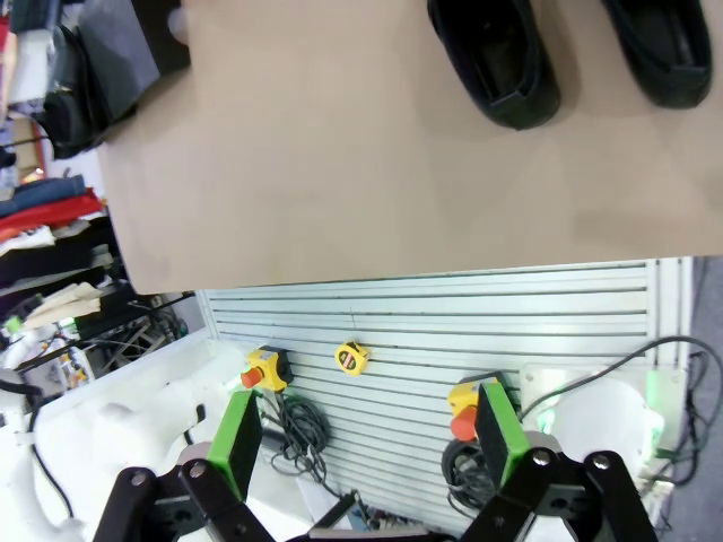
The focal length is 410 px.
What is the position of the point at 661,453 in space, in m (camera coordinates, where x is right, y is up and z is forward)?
(0.395, -0.229, 0.403)

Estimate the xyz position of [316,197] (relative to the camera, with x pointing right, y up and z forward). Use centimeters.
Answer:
(-5.5, 10.2, 49.5)

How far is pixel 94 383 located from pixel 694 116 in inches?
83.38

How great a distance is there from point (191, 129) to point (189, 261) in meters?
0.252

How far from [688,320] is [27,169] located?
6.482 m

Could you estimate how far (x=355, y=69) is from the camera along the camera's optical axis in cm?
40.4

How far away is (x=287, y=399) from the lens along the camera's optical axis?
35.64 inches

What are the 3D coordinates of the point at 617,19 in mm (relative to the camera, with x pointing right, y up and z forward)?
(168, 172, 193)

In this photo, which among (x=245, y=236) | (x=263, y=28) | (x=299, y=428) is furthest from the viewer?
(x=299, y=428)

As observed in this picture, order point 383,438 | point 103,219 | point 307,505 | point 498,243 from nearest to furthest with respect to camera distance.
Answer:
point 498,243 < point 383,438 < point 307,505 < point 103,219

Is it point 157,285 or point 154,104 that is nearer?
point 154,104

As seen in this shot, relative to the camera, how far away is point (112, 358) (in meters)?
3.126

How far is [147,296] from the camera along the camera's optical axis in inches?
114.83

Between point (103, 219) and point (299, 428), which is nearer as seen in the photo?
point (299, 428)

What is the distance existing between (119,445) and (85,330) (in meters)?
2.273

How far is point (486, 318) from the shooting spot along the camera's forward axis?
567 mm

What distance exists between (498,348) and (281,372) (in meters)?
0.486

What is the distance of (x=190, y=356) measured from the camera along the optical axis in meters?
1.901

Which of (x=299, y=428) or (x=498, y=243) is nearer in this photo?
(x=498, y=243)

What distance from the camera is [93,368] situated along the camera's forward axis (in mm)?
2965

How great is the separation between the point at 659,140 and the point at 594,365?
1.066ft

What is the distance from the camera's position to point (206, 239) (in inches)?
26.29

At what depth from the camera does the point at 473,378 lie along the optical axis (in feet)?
1.996
